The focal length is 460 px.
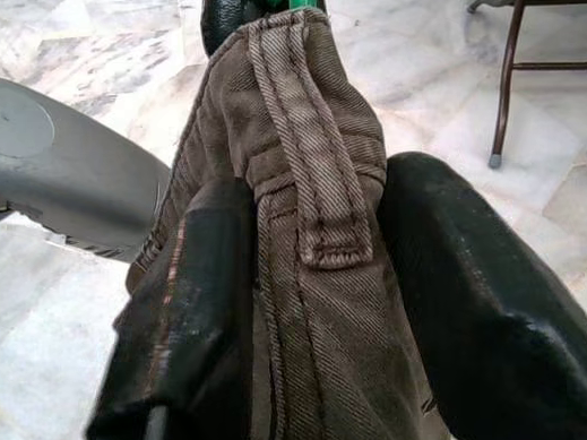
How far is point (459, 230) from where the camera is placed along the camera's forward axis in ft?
0.22

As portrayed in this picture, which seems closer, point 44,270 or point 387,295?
point 387,295

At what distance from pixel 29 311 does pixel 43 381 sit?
6.22 inches

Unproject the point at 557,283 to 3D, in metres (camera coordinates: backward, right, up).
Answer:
(-0.062, 0.035, -0.008)

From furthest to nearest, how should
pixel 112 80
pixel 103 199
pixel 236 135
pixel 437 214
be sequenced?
pixel 112 80 > pixel 103 199 > pixel 236 135 > pixel 437 214

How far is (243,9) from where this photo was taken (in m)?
0.12

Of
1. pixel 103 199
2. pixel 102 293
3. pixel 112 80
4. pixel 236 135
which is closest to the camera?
pixel 236 135

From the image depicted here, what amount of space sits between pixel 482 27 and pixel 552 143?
16.81 inches

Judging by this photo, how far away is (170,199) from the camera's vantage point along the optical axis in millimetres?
152

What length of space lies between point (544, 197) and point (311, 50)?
100.5 centimetres

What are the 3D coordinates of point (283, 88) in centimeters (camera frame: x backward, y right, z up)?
(-8.5, -0.2, 2.5)

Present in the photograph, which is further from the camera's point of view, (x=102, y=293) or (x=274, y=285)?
(x=102, y=293)

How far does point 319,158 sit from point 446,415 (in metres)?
0.04

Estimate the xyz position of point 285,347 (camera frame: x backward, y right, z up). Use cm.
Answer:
(-7.6, -0.1, -2.1)

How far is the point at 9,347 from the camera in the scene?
92.9 centimetres

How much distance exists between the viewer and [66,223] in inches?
11.82

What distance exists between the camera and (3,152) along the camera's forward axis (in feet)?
0.85

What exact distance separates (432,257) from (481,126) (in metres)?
1.09

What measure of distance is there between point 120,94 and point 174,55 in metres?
0.20

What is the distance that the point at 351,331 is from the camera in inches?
3.00

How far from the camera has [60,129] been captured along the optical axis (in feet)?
0.94

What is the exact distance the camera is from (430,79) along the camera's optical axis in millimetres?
1150
